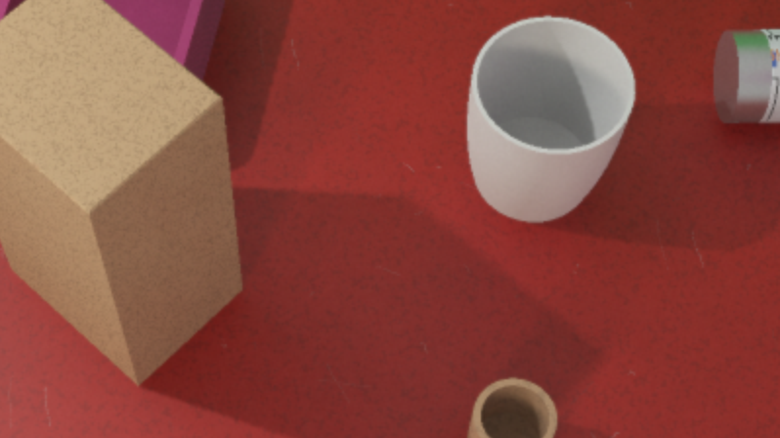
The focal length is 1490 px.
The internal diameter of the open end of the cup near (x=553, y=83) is 0.065 m.
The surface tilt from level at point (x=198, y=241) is 90°.
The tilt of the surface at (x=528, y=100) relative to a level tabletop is 80°.
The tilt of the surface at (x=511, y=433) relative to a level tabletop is 0°.
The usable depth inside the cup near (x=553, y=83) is 0.067 m.
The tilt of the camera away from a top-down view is 29°.
